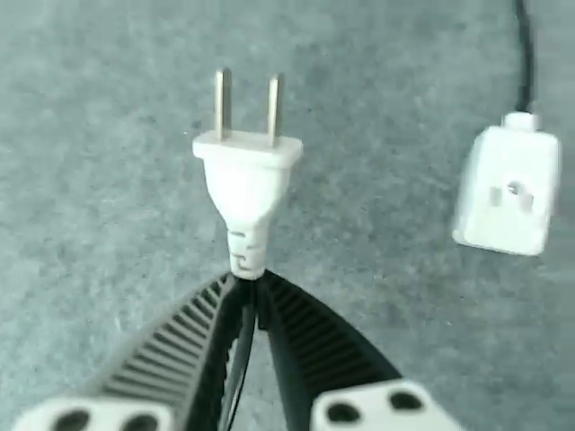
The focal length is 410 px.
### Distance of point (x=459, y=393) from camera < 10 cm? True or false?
False

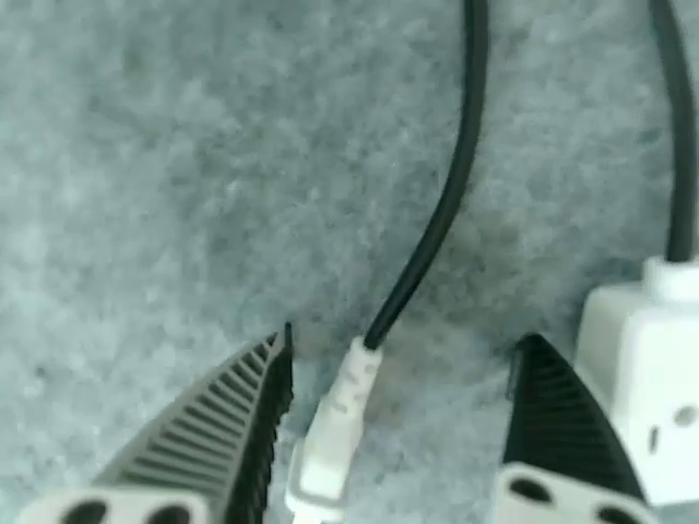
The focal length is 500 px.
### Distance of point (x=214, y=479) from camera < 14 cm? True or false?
True

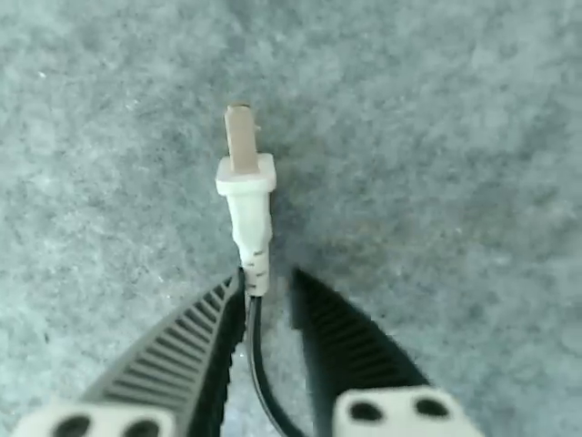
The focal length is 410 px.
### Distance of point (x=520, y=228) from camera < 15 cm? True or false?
True

